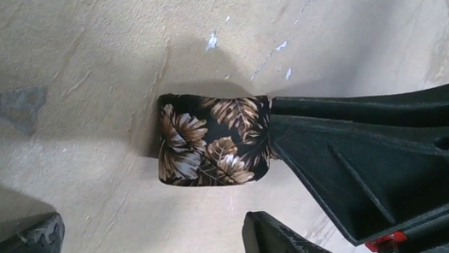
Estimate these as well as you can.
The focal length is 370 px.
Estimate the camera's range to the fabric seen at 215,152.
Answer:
It's 6.0 in away.
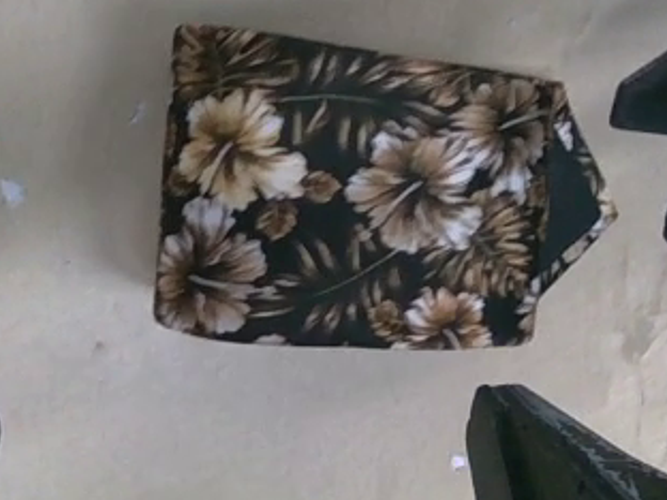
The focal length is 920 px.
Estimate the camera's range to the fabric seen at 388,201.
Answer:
It's 7.8 in away.
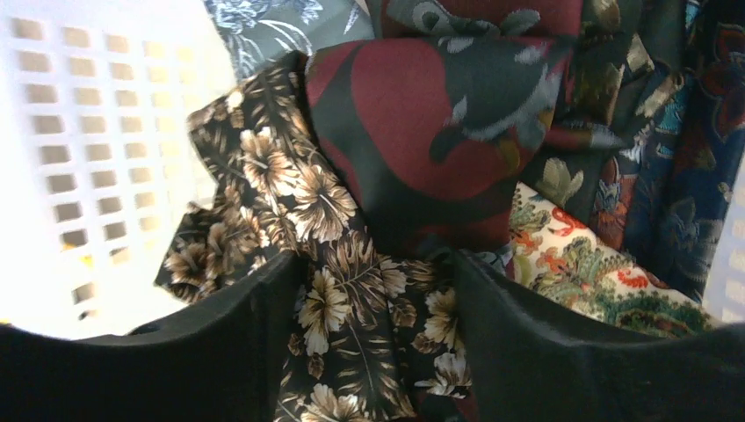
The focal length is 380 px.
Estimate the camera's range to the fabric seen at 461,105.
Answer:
It's 3.9 in away.
